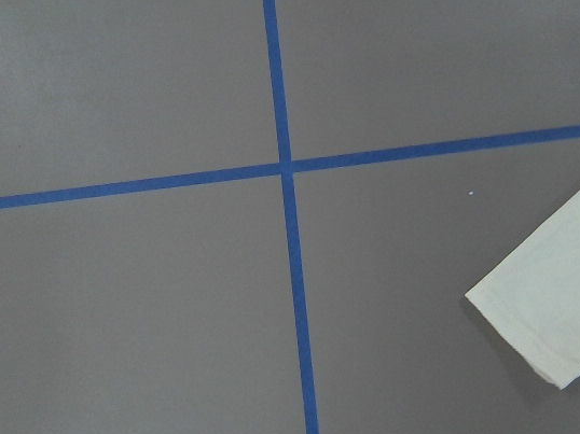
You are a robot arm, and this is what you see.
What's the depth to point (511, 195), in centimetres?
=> 39.6 centimetres
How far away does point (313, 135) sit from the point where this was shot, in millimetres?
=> 414 millimetres
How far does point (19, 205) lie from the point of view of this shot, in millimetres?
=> 431 millimetres
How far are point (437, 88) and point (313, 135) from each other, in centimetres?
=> 10.7 centimetres
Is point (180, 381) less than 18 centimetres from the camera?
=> No
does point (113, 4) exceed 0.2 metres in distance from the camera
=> Yes
